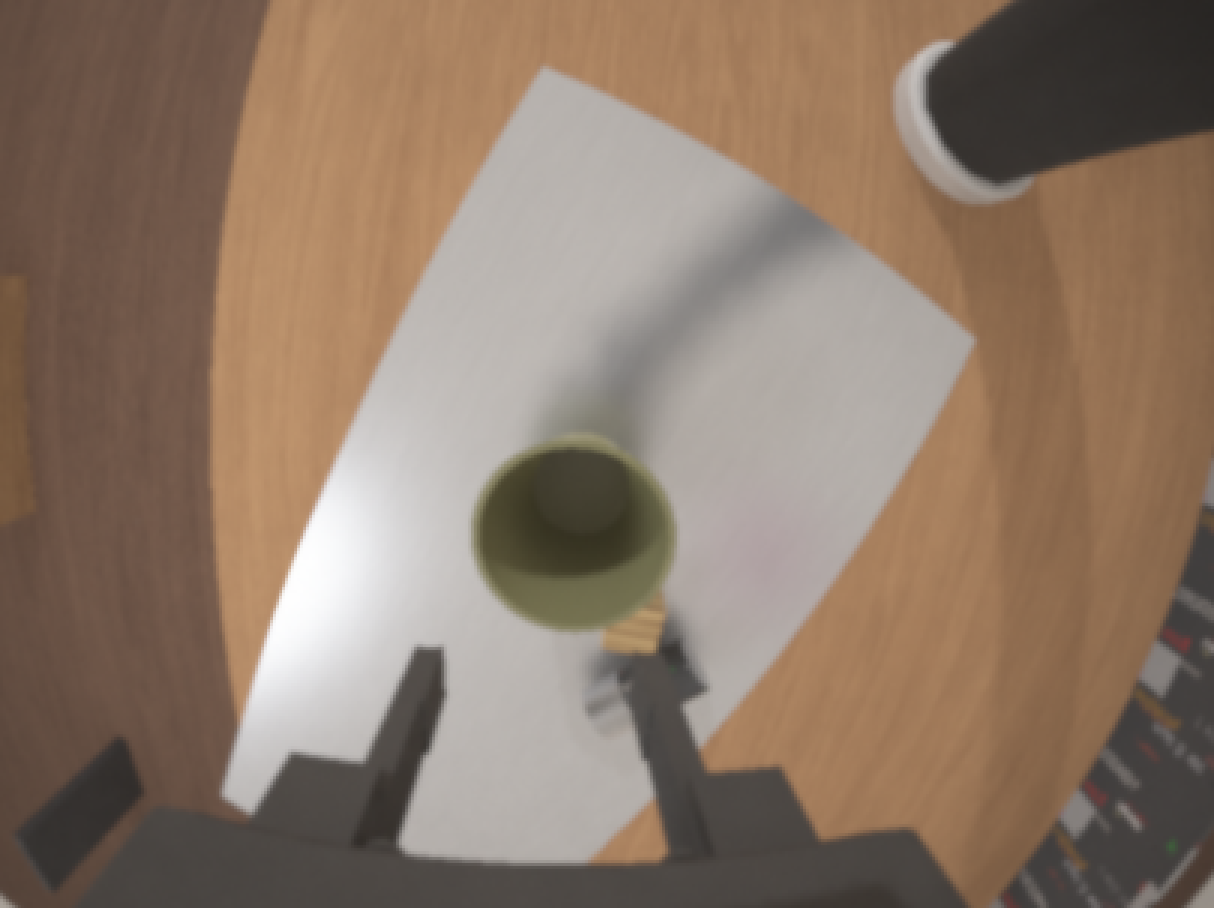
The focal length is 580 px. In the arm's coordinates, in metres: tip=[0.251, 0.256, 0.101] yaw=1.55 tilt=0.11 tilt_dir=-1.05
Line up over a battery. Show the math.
Battery: pixel (612, 690)
Going straight down, the gripper lands at: (574, 495)
Gap right in the picture ≈ 0.026 m
Gap up in the picture ≈ -0.098 m
Picture right, in the arm's axes = (cos(yaw), sin(yaw)) = (cos(1.55), sin(1.55)) = (0.021, 1.000)
Picture up, in the arm's axes = (-sin(yaw), cos(yaw)) = (-1.000, 0.021)
Move = gap right × picture right + gap up × picture up = 0.026 × (0.021, 1.000) + (-0.098) × (-1.000, 0.021) = (0.099, 0.024) m
New position = tip + move = (0.251, 0.256) + (0.099, 0.024) = (0.350, 0.280) m
Length of the move = √(0.099² + 0.024²) = 0.102 m
Already lined up (within 0.02 m)? 0.102 ≥ 0.02, so no
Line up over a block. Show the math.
Block: pixel (636, 630)
Going straight down, the gripper lands at: (574, 495)
Gap right in the picture ≈ 0.035 m
Gap up in the picture ≈ -0.060 m
Picture right, in the arm's axes = (cos(yaw), sin(yaw)) = (cos(1.55), sin(1.55)) = (0.021, 1.000)
Picture up, in the arm's axes = (-sin(yaw), cos(yaw)) = (-1.000, 0.021)
Move = gap right × picture right + gap up × picture up = 0.035 × (0.021, 1.000) + (-0.060) × (-1.000, 0.021) = (0.061, 0.034) m
New position = tip + move = (0.251, 0.256) + (0.061, 0.034) = (0.312, 0.290) m
Length of the move = √(0.061² + 0.034²) = 0.070 m
Already lined up (within 0.02 m)? 0.070 ≥ 0.02, so no
